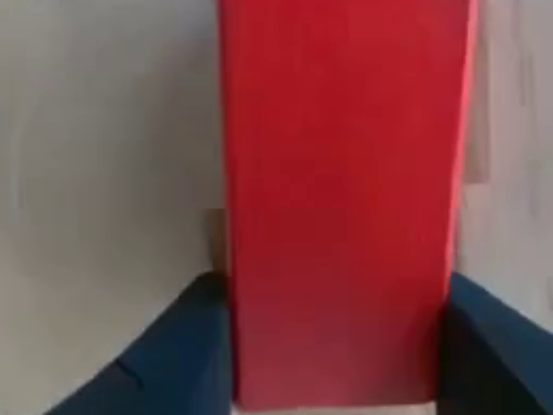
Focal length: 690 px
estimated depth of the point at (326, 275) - 8.9 cm
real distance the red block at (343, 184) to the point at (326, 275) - 1.3 cm
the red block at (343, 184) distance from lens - 8.4 cm
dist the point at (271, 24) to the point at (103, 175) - 3.5 cm
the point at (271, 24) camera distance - 7.7 cm
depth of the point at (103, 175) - 9.6 cm
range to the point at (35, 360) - 11.0 cm
